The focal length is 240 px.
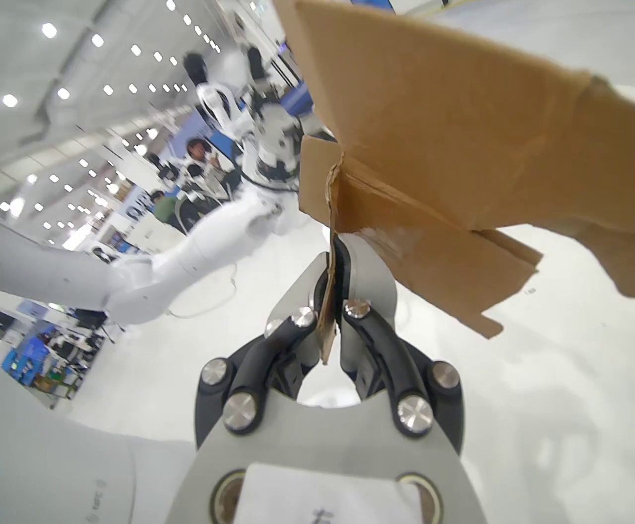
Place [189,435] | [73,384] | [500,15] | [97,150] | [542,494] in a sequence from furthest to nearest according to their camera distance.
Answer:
[97,150]
[73,384]
[500,15]
[189,435]
[542,494]

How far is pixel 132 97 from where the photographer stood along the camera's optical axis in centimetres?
512.6

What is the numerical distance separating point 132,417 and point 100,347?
2939mm

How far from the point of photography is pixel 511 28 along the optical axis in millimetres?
1895

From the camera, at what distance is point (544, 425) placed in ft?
0.728

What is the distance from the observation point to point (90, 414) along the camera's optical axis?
2.913 metres

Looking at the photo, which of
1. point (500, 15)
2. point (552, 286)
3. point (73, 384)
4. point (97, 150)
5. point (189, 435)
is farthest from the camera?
point (97, 150)

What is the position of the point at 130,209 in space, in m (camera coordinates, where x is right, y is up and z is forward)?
(-3.663, 0.707, 4.306)

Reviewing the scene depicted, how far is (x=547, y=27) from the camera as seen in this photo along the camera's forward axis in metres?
1.612

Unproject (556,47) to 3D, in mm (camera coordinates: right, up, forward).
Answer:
(1503, 1308, 1449)

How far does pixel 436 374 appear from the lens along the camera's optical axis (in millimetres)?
68

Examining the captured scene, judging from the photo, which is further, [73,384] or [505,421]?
[73,384]

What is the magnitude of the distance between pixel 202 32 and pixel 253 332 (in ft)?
23.374

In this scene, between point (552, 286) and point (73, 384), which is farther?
point (73, 384)

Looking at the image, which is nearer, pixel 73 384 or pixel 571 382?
pixel 571 382

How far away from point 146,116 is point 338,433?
753.5 cm

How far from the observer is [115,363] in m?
3.388

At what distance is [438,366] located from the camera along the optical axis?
0.071m

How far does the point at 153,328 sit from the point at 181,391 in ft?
5.775

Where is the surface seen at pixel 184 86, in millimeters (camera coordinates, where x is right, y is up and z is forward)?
(-3522, 4013, 5733)

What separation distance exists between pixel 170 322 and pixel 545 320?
11.849 ft

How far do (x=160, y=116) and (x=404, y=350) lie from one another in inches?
297.80

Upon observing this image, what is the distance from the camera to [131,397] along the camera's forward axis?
249.2 centimetres
